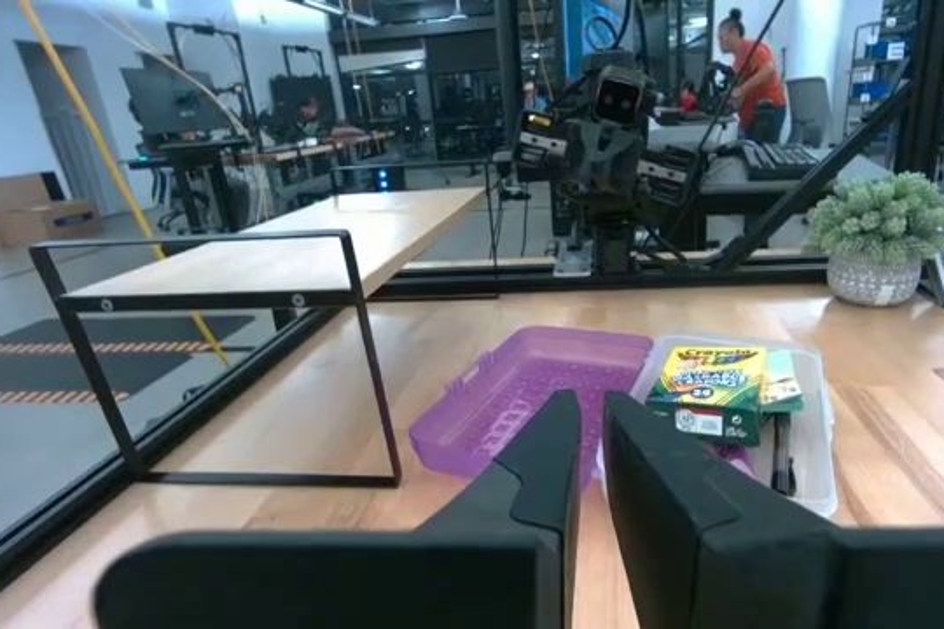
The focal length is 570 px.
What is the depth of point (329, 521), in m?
0.36
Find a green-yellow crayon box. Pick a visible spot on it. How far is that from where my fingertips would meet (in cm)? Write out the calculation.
Where the fingertips would meet: at (592, 419), depth ≈ 11.0 cm
Green-yellow crayon box: at (703, 393), depth ≈ 37.8 cm
Forward = object depth - fingertip depth = 37.8 - 11.0 = 26.8 cm
Right of the fingertips ≈ 9.9 cm
Down from the fingertips ≈ 3.0 cm
Total distance = √(forward² + right² + down²) = √(26.8² + 9.9² + 3.0²) = 28.7 cm
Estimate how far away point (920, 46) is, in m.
0.61
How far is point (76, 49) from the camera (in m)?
3.90
